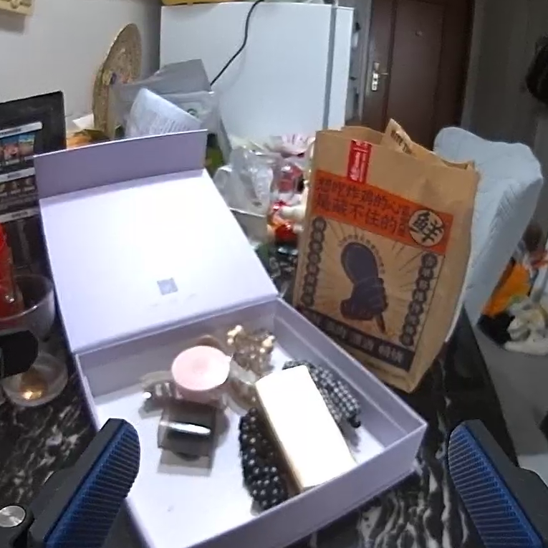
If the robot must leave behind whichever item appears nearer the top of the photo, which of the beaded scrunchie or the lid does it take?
The beaded scrunchie.
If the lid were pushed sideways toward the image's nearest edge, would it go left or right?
Left.
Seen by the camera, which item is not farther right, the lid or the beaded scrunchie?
The lid.
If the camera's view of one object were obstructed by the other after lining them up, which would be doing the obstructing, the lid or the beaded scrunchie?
The beaded scrunchie.
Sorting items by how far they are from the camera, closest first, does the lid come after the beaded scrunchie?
Yes.
